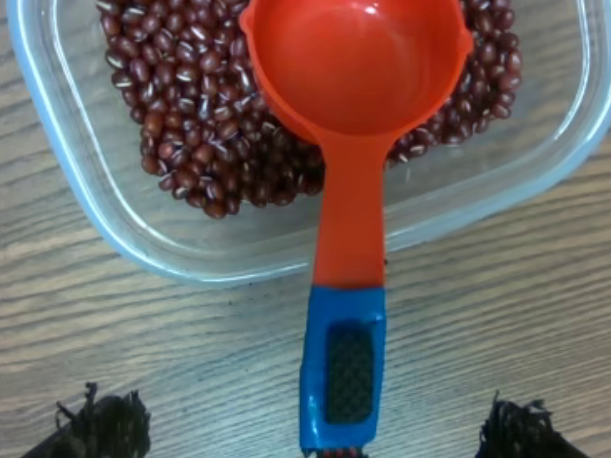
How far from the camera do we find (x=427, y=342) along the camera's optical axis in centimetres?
24.7

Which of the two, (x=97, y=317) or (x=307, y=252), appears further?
(x=97, y=317)

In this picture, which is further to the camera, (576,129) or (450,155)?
(450,155)

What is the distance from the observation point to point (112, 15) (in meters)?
0.17

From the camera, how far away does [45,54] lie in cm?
14.0

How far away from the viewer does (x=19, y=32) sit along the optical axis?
13.6cm

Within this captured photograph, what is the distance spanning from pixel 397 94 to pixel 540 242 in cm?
11.8

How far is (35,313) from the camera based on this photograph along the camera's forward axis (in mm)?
236

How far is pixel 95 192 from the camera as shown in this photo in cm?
14.9

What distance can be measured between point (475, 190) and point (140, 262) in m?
0.10

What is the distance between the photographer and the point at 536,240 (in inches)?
9.33

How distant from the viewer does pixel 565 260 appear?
24.0cm

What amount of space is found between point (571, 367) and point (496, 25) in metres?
0.17

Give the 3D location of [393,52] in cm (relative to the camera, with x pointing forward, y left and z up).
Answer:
(16.5, -2.7, 5.4)

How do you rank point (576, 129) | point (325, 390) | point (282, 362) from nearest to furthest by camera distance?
point (325, 390), point (576, 129), point (282, 362)

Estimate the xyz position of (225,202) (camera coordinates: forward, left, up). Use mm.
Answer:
(187, 27, 9)

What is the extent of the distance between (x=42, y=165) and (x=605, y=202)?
23.9 centimetres

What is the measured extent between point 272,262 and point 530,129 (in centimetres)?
13.3

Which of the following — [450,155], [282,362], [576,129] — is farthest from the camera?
[282,362]

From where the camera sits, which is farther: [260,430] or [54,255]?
[260,430]

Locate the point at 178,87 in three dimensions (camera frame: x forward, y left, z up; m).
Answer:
(0.178, 0.041, 0.046)

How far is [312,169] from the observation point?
7.46 inches

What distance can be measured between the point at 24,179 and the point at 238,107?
10.2 centimetres
